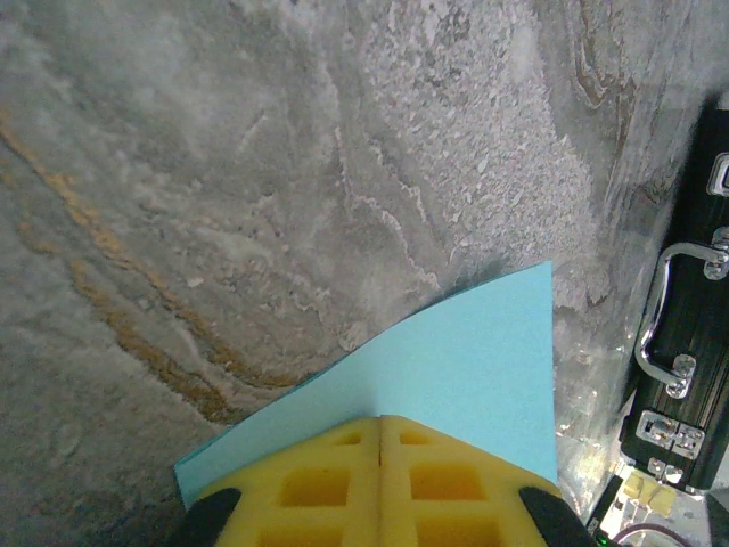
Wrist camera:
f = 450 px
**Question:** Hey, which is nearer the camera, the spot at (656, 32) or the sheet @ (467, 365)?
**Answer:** sheet @ (467, 365)

